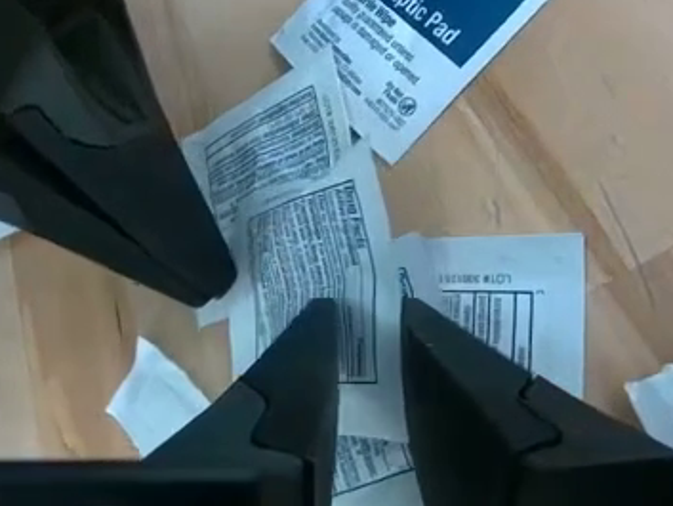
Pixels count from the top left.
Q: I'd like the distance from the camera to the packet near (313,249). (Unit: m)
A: 0.129
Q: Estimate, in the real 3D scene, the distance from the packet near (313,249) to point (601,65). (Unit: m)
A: 0.064
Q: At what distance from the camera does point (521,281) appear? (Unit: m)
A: 0.106
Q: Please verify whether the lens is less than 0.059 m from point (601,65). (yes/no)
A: no
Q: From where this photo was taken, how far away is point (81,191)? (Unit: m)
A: 0.121
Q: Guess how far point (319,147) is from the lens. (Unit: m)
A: 0.134
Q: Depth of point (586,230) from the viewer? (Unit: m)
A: 0.103
